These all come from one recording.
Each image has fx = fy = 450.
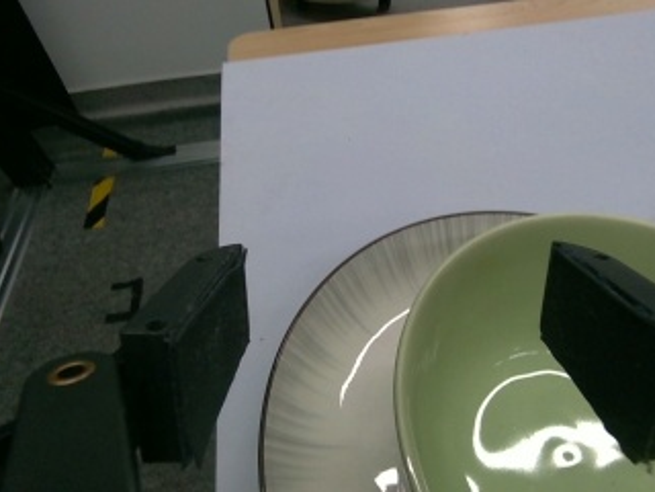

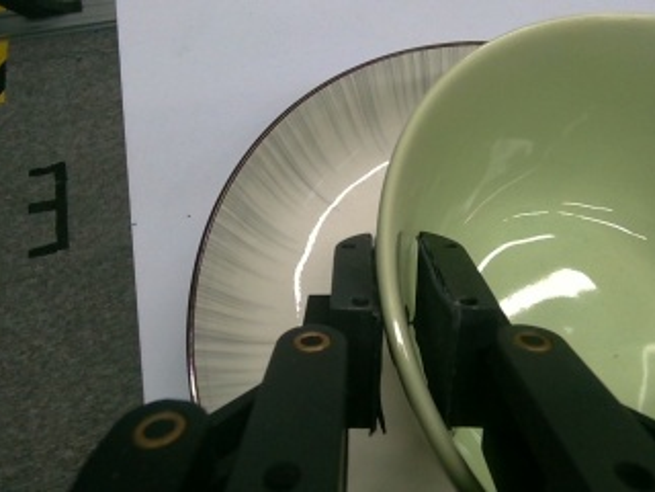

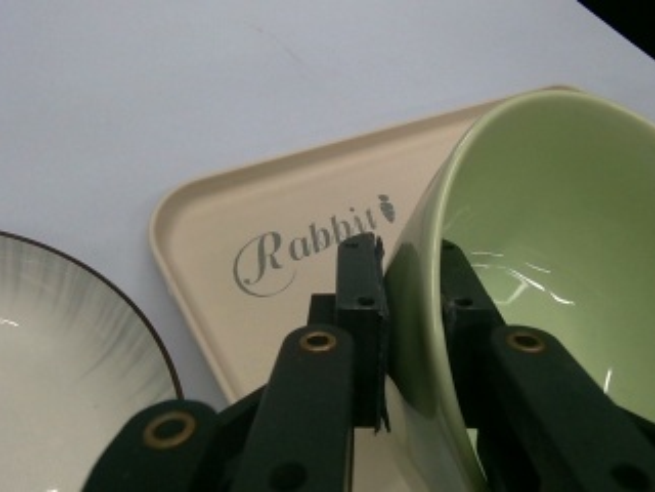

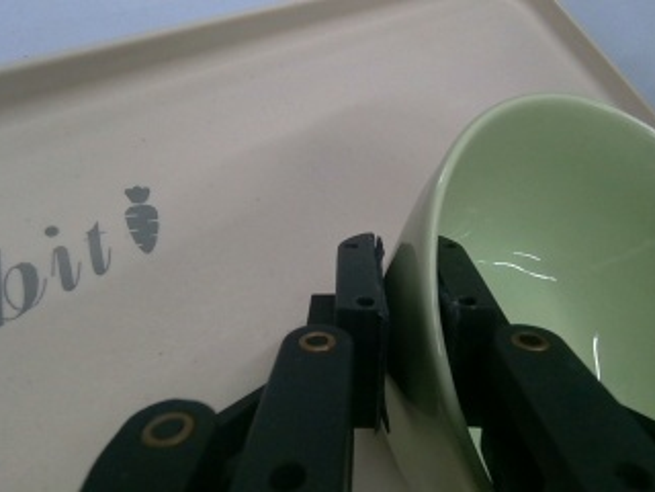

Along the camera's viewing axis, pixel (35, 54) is 5 inches out.
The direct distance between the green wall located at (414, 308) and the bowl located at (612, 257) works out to 4 inches.
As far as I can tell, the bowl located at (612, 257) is 5 inches from the camera.
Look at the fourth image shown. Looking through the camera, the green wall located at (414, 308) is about 3 inches away.
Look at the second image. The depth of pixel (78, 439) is 27 inches.
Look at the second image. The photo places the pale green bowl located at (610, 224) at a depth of 5 inches.
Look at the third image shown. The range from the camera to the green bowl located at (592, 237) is 5 inches.
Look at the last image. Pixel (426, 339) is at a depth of 3 inches.
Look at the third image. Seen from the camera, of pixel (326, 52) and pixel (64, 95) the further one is pixel (326, 52).
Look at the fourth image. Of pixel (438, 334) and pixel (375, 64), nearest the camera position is pixel (438, 334).
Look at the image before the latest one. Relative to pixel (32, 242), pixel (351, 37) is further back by 8 inches.
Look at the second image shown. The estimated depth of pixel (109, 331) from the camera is 29 inches.
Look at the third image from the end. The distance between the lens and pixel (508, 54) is 4 inches.
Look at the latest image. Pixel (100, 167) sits 5 inches from the camera.
